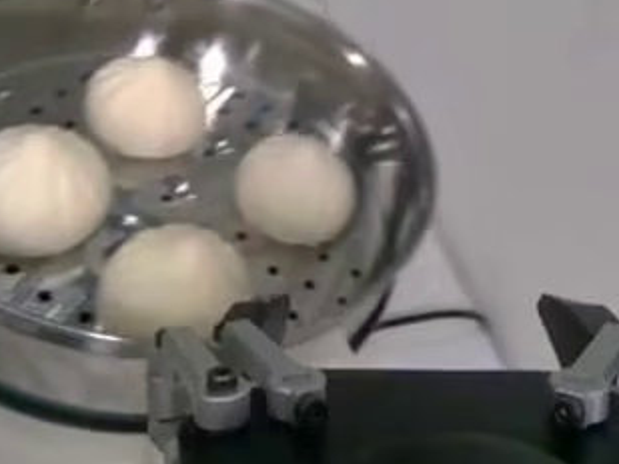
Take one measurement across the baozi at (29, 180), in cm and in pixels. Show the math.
True size ≈ 6.8 cm
Opposite edges: (26, 124), (35, 256)
Size in pixels = √((35 - 26)² + (256 - 124)²) = 132 px
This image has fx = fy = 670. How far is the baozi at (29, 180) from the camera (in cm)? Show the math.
Depth = focal length · true size / size in pixels = 670 · 6.8 / 132 = 34.5 cm
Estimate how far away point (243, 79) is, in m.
0.498
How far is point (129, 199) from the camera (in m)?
0.394
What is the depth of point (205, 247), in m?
0.327
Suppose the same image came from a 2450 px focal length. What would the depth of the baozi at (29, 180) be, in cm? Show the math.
Depth = focal length · true size / size in pixels = 2450 · 6.8 / 132 = 126.2 cm
